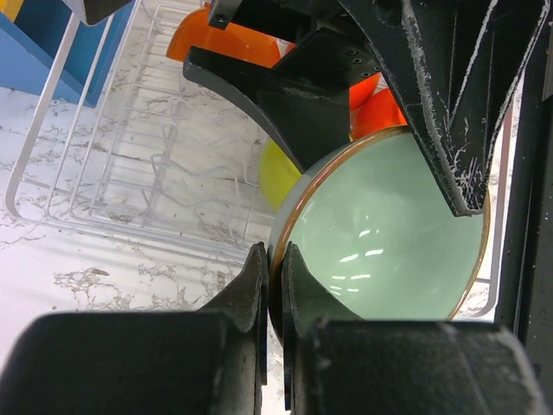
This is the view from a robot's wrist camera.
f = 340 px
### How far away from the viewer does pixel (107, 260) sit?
The depth is 37.8 cm.

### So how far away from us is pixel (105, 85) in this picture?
Somewhere near 41.7 cm.

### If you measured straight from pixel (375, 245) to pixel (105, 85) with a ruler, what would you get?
That's roughly 39.7 cm.

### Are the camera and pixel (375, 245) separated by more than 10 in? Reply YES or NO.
NO

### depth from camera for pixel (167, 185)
Somewhere near 39.4 cm.

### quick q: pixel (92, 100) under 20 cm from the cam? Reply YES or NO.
NO

